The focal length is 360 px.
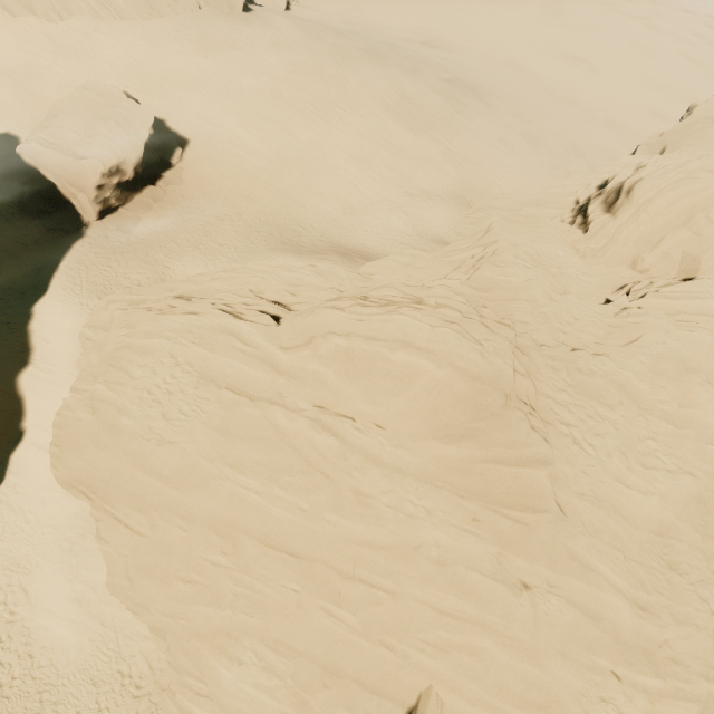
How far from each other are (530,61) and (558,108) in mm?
24398

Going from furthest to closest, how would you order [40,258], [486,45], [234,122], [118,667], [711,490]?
[486,45] > [234,122] > [40,258] > [118,667] > [711,490]

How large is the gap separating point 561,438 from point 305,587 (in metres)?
10.8

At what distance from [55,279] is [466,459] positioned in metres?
30.3

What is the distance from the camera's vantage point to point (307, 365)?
13492mm

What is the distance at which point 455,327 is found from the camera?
38.4 feet

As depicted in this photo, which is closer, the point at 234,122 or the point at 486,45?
the point at 234,122

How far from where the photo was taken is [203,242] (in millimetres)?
29172

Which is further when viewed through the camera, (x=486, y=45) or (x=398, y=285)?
(x=486, y=45)

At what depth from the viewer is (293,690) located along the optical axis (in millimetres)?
13672

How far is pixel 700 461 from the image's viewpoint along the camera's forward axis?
520 inches

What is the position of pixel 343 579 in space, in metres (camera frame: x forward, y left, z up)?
(13.05, 0.51, -8.14)

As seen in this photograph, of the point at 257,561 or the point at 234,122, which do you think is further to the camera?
the point at 234,122

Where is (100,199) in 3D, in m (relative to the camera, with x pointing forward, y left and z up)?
(28.12, 20.17, 12.44)

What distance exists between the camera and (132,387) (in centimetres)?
1357

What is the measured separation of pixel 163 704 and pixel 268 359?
17659 millimetres

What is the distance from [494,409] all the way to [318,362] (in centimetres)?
627

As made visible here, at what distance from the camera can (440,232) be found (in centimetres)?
3581

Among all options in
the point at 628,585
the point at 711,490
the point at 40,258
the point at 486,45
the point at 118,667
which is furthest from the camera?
the point at 486,45

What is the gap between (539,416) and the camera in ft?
38.1

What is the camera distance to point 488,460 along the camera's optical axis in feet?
37.3

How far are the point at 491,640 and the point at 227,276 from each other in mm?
20085

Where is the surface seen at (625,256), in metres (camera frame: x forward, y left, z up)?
(21.78, -16.37, 6.16)
